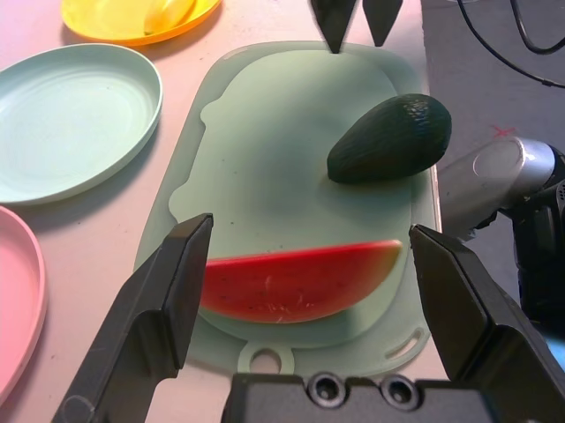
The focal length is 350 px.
Input: Considering only the avocado and the watermelon wedge, is the avocado in the background or the foreground?
Output: the background
Input: If a function returns true when its first argument is farther from the camera, does `check(the watermelon wedge, the avocado)` return true?
Output: no
Input: In the camera's view, which way would the avocado need to slide to line up with the watermelon wedge: right or left?
Output: left
Input: Which side of the avocado, right or left as the camera sees it, would you poke so that it slides farther from the watermelon wedge?
Output: left
